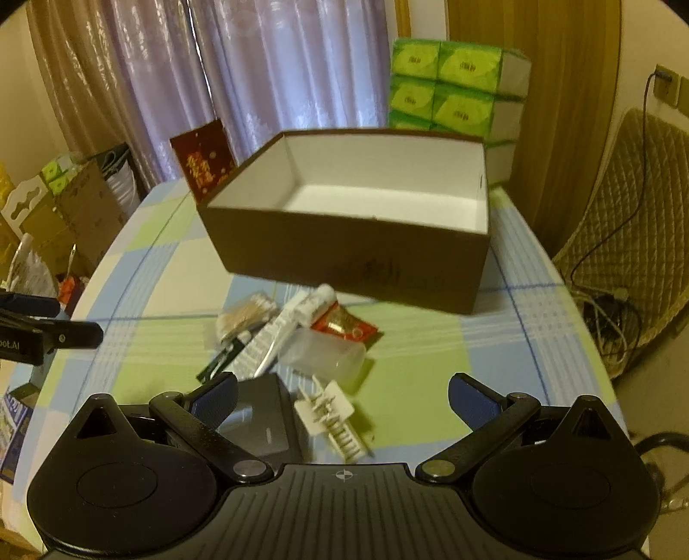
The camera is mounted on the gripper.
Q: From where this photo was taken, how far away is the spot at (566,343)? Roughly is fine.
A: 12 inches
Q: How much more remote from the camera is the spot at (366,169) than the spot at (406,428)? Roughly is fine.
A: 9 inches
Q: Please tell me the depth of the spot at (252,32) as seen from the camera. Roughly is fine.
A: 40 inches
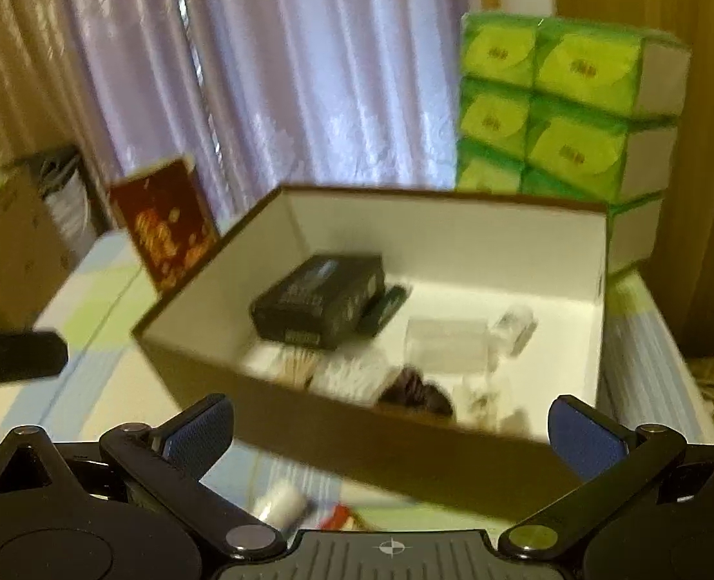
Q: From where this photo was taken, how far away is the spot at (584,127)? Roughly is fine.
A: 16 inches
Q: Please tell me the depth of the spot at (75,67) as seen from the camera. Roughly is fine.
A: 51 inches
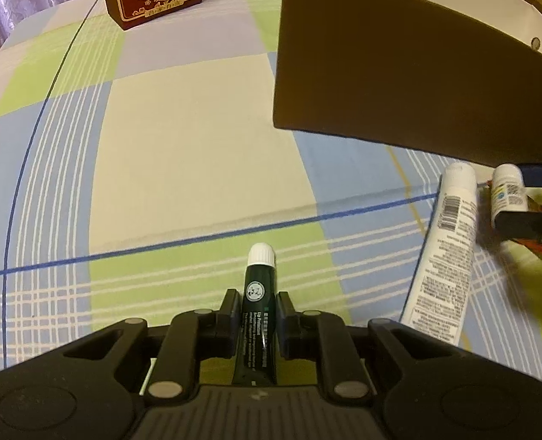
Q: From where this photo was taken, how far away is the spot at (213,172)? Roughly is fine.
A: 8 inches
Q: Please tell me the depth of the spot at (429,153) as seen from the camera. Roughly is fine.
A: 9 inches
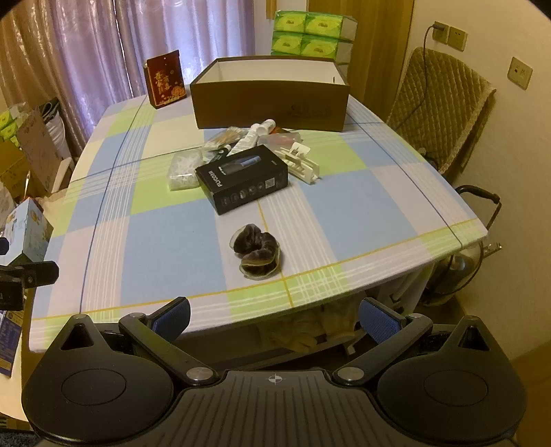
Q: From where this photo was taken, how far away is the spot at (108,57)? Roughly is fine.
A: 40 inches
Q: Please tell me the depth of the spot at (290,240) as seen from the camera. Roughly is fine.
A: 14 inches
